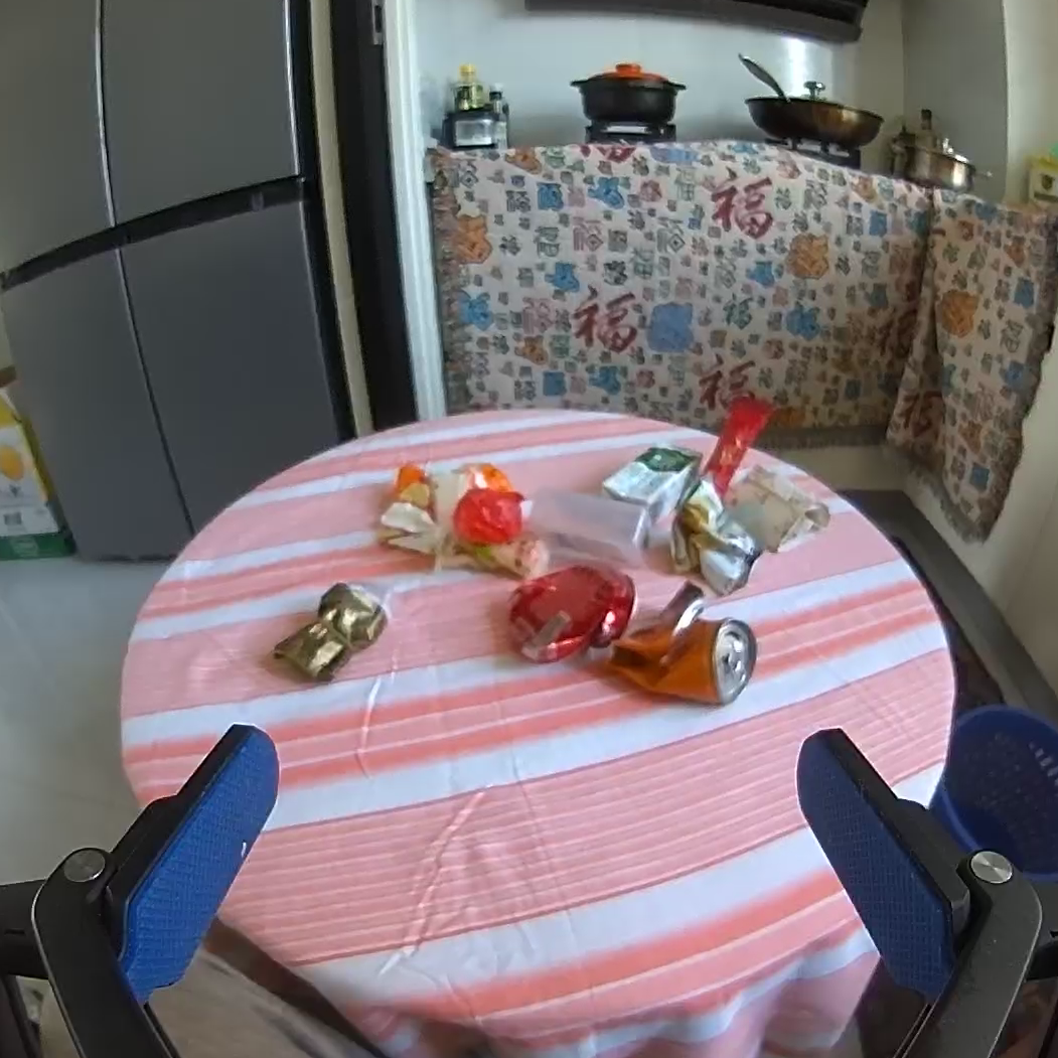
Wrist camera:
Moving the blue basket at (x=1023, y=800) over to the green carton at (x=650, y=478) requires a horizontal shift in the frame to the left.
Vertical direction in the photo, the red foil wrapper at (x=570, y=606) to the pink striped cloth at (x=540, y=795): down.
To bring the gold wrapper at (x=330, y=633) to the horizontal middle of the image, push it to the right.
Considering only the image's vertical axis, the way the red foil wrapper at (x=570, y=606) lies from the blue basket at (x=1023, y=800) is up.
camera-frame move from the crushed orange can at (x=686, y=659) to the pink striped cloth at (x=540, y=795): 0.089 m to the left, 0.071 m down and 0.038 m back
